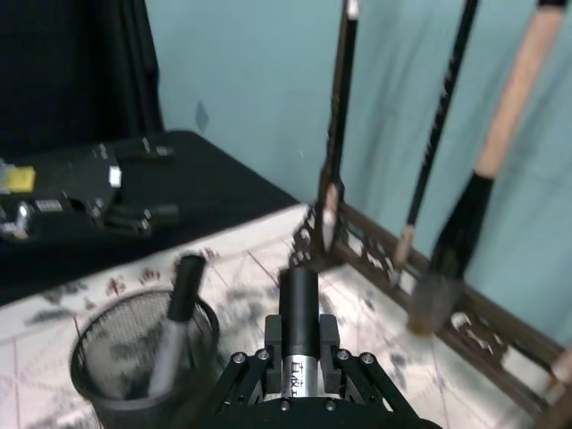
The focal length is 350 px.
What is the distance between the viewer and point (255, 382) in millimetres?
132

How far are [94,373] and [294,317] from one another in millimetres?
155

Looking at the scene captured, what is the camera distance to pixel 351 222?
1.125ft

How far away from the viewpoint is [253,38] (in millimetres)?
556

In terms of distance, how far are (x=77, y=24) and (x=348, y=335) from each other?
893 mm

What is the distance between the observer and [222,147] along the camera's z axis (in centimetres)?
74.1

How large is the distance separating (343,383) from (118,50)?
0.936 meters

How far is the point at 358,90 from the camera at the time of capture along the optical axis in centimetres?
42.4

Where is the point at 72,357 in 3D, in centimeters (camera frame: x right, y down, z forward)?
(-12.7, 8.6, 21.0)

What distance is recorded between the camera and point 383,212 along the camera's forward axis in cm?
45.1

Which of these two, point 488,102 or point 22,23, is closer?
point 488,102

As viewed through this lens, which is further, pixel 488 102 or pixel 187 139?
pixel 187 139

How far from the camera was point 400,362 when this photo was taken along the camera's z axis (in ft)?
1.056

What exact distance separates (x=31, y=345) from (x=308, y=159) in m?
0.403

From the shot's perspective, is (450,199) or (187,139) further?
(187,139)

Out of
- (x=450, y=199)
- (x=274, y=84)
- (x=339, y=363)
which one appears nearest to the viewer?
(x=339, y=363)

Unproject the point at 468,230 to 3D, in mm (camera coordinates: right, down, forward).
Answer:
(115, 10, 218)

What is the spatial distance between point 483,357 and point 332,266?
194mm

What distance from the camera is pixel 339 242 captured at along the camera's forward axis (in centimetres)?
37.1

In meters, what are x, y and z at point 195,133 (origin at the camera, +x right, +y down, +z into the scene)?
(-0.205, -0.188, 0.817)

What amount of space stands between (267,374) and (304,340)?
23 millimetres

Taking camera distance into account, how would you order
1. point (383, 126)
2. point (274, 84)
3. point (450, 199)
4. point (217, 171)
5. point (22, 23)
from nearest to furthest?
point (450, 199) < point (383, 126) < point (274, 84) < point (217, 171) < point (22, 23)

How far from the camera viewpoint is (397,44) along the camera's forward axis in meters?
0.366
